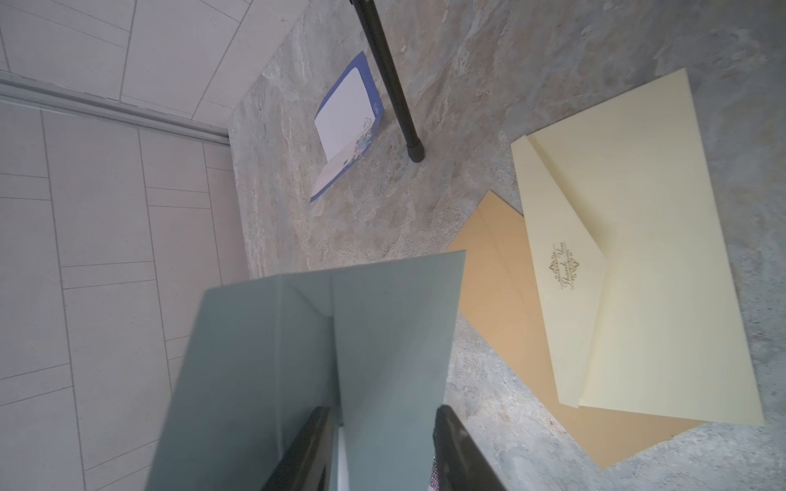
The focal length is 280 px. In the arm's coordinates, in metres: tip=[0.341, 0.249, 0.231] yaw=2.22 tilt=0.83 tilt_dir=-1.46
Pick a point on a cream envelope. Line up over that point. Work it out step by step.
Cream envelope: pixel (620, 156)
Spot straight below the gripper: (542, 306)
Error right in the picture: about 0.048 m
Error up in the picture: about 0.117 m
Picture right, in the arm's axes = (cos(yaw), sin(yaw)) = (cos(2.22), sin(2.22)) = (-0.605, 0.797)
Picture up, in the arm's axes = (-sin(yaw), cos(yaw)) = (-0.797, -0.605)
Move = error right * picture right + error up * picture up = 0.048 * (-0.605, 0.797) + 0.117 * (-0.797, -0.605) = (-0.122, -0.033) m
Target = tip + move = (0.341, 0.249) + (-0.122, -0.033) = (0.219, 0.216) m
Length of the move = sqrt((-0.122)^2 + (-0.033)^2) = 0.126 m
Lined up already (within 0.02 m)? 0.126 >= 0.02, so no
